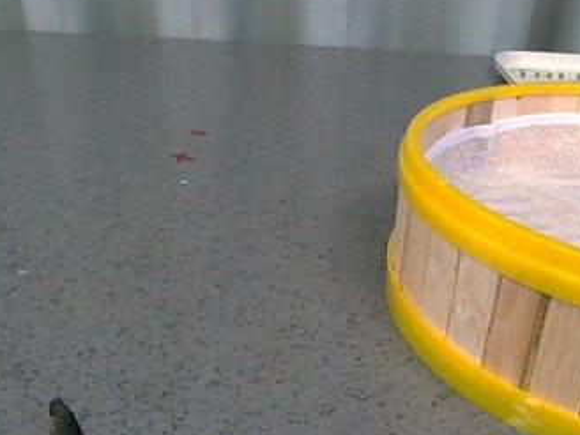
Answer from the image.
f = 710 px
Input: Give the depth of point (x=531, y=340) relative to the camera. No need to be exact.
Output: 21 centimetres
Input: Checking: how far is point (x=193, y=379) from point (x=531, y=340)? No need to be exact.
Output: 11 centimetres
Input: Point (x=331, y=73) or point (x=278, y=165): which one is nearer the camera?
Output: Point (x=278, y=165)
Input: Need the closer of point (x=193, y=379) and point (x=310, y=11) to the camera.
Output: Point (x=193, y=379)
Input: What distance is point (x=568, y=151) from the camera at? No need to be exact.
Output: 37 centimetres
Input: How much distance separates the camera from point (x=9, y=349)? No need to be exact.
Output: 26 centimetres
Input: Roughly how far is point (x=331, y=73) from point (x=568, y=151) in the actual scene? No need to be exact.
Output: 32 centimetres
